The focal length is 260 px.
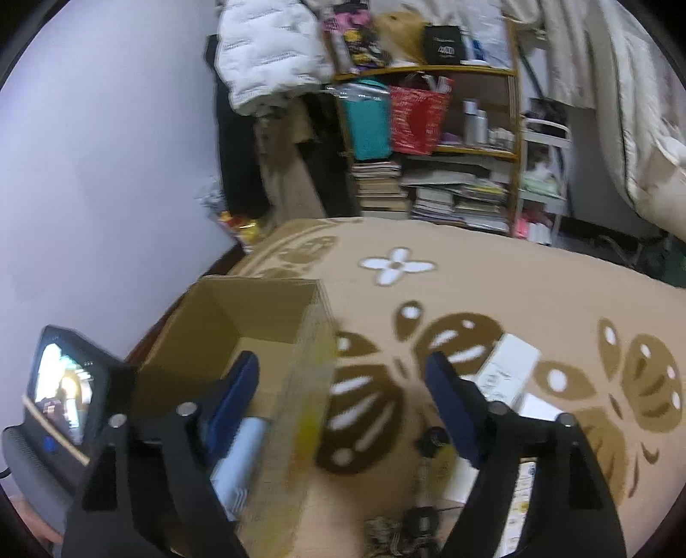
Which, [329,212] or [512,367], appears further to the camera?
[329,212]

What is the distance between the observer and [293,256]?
1.600ft

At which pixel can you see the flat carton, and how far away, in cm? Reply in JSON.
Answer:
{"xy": [508, 369], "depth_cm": 22.0}

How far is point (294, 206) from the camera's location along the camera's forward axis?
3.677 ft

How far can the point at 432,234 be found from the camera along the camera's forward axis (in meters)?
0.443

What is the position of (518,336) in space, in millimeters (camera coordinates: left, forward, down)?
(-205, 258, 61)

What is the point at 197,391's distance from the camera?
0.244m

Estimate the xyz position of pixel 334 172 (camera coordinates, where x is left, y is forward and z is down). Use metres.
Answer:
(0.042, 1.126, -0.509)

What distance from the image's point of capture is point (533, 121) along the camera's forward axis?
60.3 cm

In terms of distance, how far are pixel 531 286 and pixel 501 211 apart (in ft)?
2.639

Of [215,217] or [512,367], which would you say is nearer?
[512,367]

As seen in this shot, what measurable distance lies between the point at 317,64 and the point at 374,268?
0.732 metres

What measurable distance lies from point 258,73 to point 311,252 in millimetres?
592

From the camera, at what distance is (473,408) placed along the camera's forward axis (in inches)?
2.84

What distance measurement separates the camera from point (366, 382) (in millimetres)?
262

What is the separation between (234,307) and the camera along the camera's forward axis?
0.283 m

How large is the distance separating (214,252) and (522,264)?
125.7 centimetres

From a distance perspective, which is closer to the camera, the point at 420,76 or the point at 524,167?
the point at 420,76
